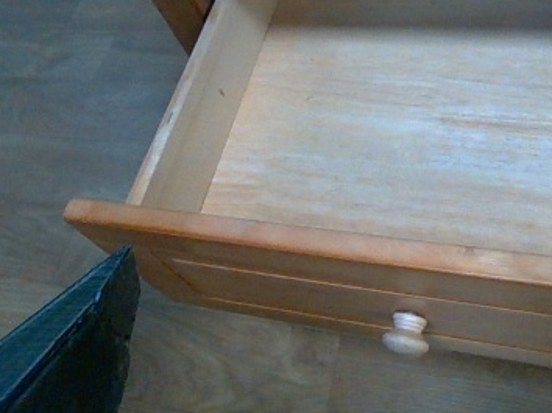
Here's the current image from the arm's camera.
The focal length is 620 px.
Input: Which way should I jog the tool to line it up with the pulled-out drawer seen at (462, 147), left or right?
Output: The pulled-out drawer seen at (462, 147)? right.
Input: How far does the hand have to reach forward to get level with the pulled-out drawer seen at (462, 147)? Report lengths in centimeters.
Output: 28.2 centimeters along the approach axis.
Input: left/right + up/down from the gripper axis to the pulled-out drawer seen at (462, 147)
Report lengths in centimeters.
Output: Shift 8.1 centimeters to the right and 15.5 centimeters down.
